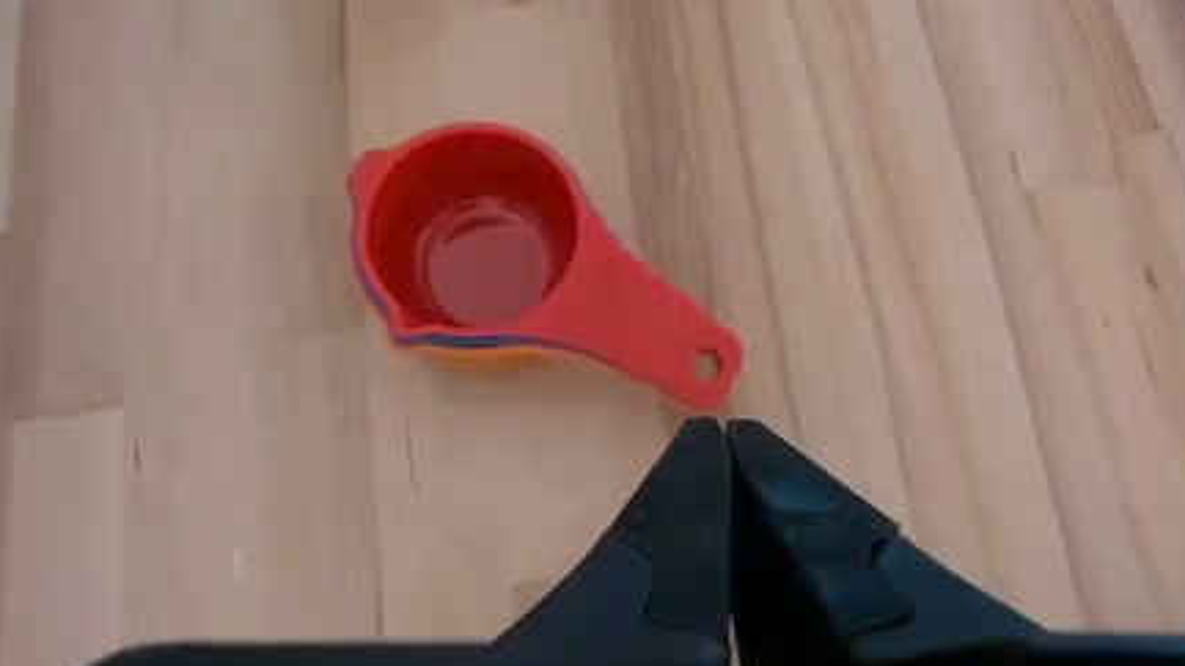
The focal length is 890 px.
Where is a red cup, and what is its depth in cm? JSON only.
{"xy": [501, 271], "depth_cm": 35.0}
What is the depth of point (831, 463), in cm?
34.1
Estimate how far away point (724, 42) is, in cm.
39.3
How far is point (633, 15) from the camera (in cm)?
39.5
